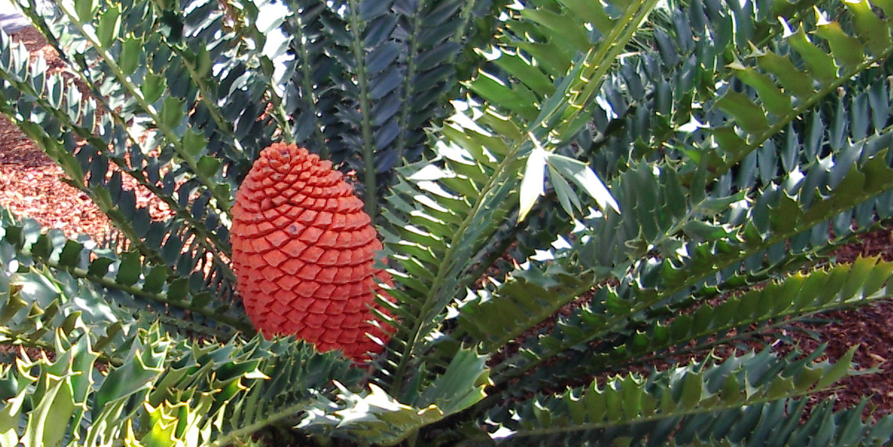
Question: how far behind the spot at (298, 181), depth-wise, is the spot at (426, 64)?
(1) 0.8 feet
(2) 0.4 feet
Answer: (1)

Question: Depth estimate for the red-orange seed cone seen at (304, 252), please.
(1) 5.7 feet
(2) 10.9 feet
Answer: (1)

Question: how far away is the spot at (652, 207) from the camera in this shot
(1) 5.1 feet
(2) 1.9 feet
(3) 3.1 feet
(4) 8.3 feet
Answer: (1)

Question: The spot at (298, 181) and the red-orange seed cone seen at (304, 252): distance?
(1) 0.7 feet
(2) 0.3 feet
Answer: (2)

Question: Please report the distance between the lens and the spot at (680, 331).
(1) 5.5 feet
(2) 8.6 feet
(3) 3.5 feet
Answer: (1)

